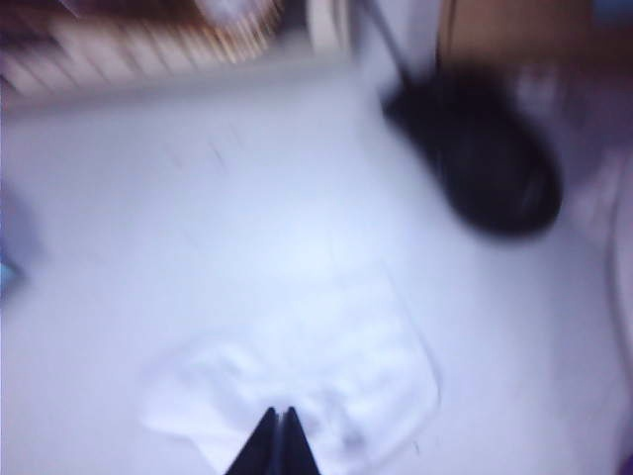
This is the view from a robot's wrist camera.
If you measured from the camera, would the sheet at 307,395 or the point at 216,164 be closer?
(1) the sheet at 307,395 (2) the point at 216,164
(1) the sheet at 307,395
If you measured from the camera, would the point at 235,118 or the point at 476,130 be closer?
(1) the point at 235,118 (2) the point at 476,130
(2) the point at 476,130
If you measured from the camera, would the point at 257,99 or the point at 300,407 be closer?
(1) the point at 300,407 (2) the point at 257,99
(1) the point at 300,407
If you measured from the camera, would the point at 209,242 or the point at 494,343 be closer?
(1) the point at 494,343 (2) the point at 209,242
(1) the point at 494,343
The point at 216,164 to the point at 300,407, how far?
(1) 17.9in (2) 3.9in (3) 10.8in (4) 6.5in
(4) 6.5in
Measure the sheet at 307,395 to the point at 209,242, straight line.
(1) 4.5in (2) 8.2in
(1) 4.5in
Judging from the image, how far is the point at 235,118 from the point at 476,130?
(1) 1.2in (2) 3.6in (3) 2.0in (4) 6.2in
(4) 6.2in
